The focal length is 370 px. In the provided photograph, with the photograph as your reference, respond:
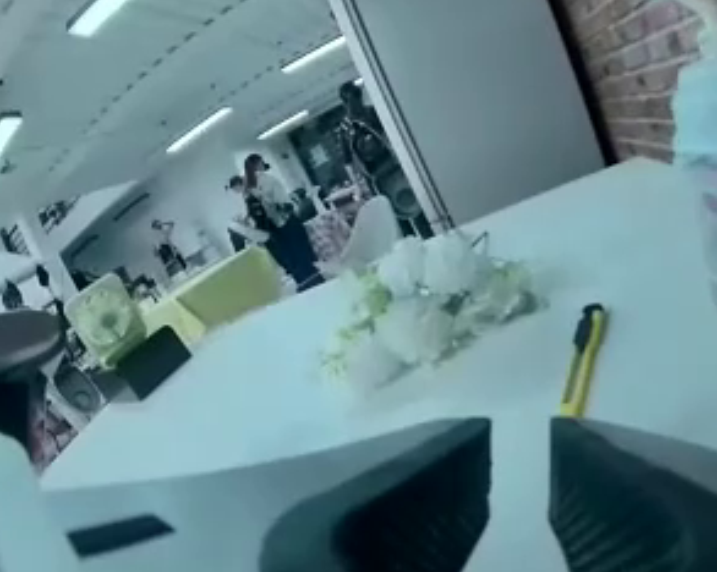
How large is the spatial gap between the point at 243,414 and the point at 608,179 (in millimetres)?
564

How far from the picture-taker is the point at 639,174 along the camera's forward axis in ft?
1.288

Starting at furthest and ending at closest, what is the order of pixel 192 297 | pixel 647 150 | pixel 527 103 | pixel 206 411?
pixel 192 297, pixel 527 103, pixel 647 150, pixel 206 411

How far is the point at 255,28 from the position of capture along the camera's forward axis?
3.569 m

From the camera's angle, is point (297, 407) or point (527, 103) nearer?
point (297, 407)

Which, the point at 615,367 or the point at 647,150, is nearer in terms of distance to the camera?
the point at 615,367

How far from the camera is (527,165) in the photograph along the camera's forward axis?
0.898 meters

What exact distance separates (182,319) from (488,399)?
209.1cm

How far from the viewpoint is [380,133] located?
8.886 ft

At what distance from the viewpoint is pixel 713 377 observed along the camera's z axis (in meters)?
0.124

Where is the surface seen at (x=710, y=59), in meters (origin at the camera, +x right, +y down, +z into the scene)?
(0.142, -0.099, 0.090)

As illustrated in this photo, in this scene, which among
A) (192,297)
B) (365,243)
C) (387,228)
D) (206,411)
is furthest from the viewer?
(192,297)

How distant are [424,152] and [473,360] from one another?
82.1 cm

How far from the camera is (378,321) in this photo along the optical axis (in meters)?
0.301

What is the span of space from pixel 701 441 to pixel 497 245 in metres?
0.361

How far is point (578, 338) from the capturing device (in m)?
0.204

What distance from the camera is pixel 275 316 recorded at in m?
0.724

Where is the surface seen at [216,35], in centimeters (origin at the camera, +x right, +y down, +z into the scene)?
(-161.1, -237.3, 345.3)

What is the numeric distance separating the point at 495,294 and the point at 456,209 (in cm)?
78.8

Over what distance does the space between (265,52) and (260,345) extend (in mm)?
4601

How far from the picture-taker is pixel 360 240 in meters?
1.452

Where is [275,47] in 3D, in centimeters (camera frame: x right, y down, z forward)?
(-117.0, -270.5, 411.5)

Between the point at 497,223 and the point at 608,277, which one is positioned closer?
the point at 608,277
